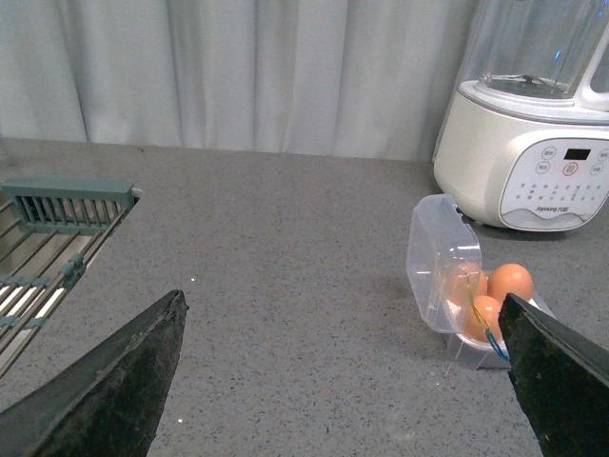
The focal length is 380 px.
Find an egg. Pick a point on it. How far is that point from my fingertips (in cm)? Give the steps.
Where the fingertips would meet: pixel (342, 303), depth ≈ 10.2 cm
Egg: pixel (510, 278), depth ≈ 36.9 cm
Ahead = object depth - fingertip depth = 36.9 - 10.2 = 26.7 cm
Right of the fingertips ≈ 19.1 cm
Down from the fingertips ≈ 2.5 cm
Straight-line distance = √(ahead² + right² + down²) = √(26.7² + 19.1² + 2.5²) = 32.9 cm
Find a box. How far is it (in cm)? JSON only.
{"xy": [451, 251], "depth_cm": 29.8}
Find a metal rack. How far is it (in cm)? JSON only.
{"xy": [58, 221], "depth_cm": 61.2}
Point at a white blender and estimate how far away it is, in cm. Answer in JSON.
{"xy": [520, 161], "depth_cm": 46.3}
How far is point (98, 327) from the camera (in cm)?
35.9
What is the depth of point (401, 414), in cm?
30.2
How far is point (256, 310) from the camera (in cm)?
38.9
